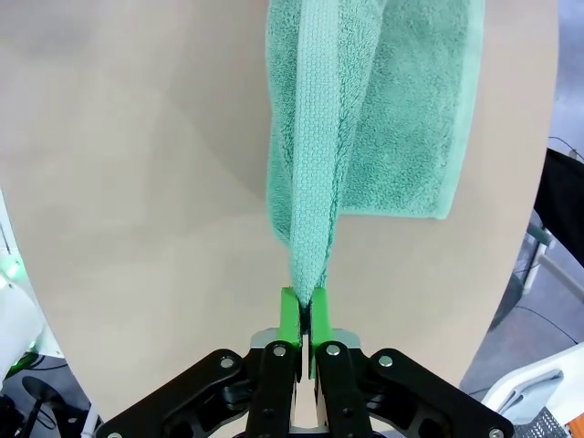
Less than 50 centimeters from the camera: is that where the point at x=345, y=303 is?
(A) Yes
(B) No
A
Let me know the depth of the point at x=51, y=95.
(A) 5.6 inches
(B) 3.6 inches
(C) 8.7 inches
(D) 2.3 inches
C
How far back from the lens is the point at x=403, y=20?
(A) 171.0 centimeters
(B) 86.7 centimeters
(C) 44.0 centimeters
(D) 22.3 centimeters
D
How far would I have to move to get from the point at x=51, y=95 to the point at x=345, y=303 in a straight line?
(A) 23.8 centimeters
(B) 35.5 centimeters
B
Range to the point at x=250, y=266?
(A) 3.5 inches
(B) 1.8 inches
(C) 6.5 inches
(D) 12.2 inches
D
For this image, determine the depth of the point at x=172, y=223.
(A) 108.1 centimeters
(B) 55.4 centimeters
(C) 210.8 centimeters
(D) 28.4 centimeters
D
